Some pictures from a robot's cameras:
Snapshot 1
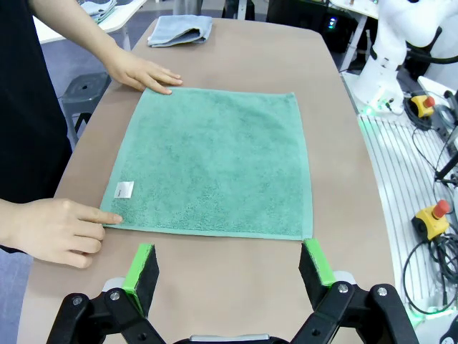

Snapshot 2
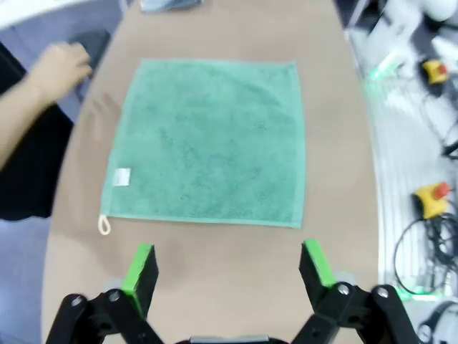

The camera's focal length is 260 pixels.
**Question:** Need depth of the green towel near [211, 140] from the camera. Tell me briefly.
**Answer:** The distance between the lens and the green towel near [211, 140] is 453 millimeters.

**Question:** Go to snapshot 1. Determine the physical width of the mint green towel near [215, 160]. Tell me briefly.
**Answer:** The span of the mint green towel near [215, 160] from edge to edge is 350 millimeters.

